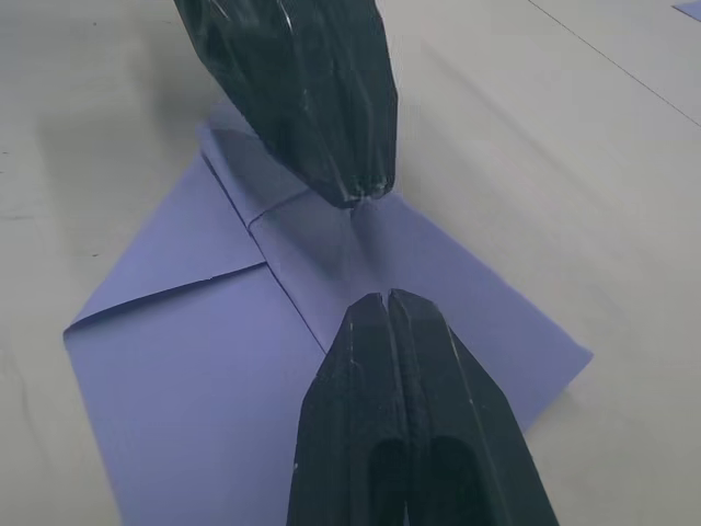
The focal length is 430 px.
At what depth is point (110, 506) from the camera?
0.259 ft

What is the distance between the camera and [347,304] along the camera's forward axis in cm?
10.5

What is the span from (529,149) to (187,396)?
0.15 metres

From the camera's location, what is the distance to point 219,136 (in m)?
0.13

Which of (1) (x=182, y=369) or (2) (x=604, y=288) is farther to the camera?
(2) (x=604, y=288)

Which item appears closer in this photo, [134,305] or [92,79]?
[134,305]

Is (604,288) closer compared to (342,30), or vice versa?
(342,30)

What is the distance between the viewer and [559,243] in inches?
5.51

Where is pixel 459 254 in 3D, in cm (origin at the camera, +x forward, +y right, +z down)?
(11.8, 3.0, -0.2)

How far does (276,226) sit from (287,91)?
0.146 feet

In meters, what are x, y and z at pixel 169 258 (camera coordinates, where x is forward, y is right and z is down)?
(0.103, -0.044, -0.001)

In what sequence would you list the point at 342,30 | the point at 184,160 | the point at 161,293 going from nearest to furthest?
1. the point at 342,30
2. the point at 161,293
3. the point at 184,160

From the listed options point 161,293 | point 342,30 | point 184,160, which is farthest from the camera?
point 184,160

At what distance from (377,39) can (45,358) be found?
0.09 meters

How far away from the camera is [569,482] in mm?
91

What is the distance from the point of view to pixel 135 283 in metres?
0.10

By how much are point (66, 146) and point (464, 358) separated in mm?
128

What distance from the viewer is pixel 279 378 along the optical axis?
0.09m

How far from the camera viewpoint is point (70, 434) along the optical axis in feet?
0.28

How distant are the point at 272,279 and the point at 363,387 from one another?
49mm

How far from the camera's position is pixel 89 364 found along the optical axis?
91mm

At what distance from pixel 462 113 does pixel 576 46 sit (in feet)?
0.40

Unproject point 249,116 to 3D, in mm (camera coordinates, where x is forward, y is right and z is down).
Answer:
(88, -21, -30)
